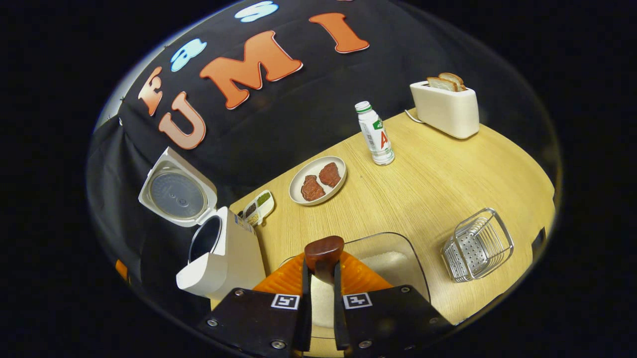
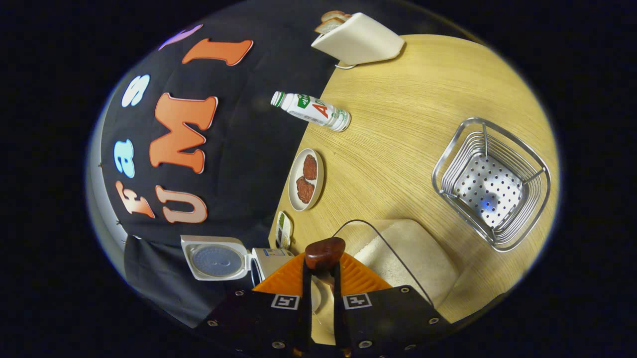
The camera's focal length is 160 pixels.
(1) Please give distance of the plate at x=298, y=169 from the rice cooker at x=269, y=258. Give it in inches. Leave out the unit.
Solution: 13.7
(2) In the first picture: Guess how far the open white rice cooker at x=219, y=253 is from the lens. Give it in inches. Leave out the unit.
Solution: 9.5
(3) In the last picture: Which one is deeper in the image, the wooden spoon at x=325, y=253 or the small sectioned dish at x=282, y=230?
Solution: small sectioned dish
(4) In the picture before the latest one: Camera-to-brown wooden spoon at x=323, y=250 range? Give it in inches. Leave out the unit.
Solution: 4.3
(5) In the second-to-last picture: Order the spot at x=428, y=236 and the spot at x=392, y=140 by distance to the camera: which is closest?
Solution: spot at x=428, y=236
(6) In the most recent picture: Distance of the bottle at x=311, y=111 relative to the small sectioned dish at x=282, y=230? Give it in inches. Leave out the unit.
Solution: 20.3
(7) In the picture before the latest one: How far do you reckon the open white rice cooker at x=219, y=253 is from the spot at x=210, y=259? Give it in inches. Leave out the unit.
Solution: 2.0
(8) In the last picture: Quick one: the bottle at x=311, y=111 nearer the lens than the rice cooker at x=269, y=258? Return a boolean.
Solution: true
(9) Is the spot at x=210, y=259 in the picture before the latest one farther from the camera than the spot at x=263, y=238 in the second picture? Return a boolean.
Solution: false
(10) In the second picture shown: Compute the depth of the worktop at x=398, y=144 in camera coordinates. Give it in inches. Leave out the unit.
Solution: 9.5
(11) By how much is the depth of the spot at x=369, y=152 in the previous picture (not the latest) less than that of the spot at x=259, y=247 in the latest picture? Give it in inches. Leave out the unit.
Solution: 19.1
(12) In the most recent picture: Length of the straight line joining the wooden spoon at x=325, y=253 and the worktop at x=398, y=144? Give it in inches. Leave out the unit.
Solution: 9.0
